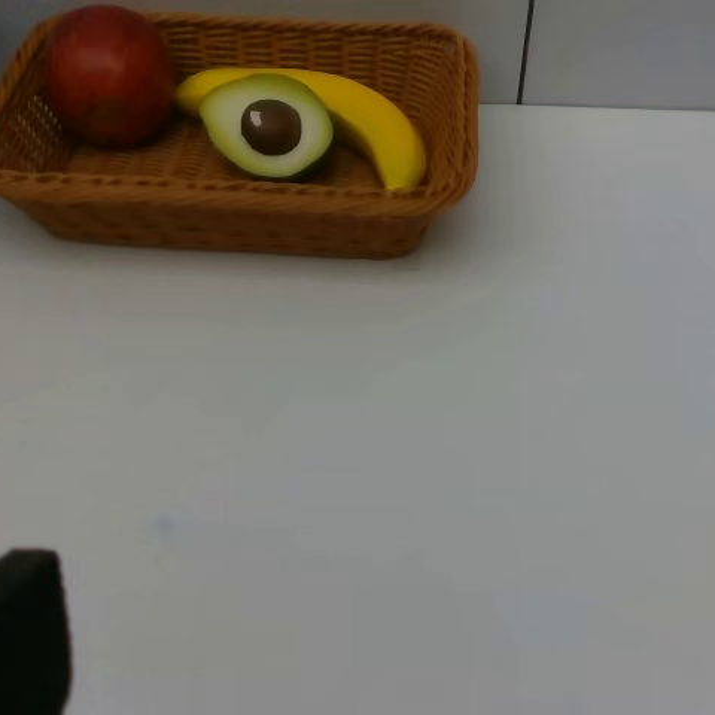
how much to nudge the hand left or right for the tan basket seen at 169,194 Left by 4.9 inches
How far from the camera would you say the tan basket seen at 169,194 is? 19.1 inches
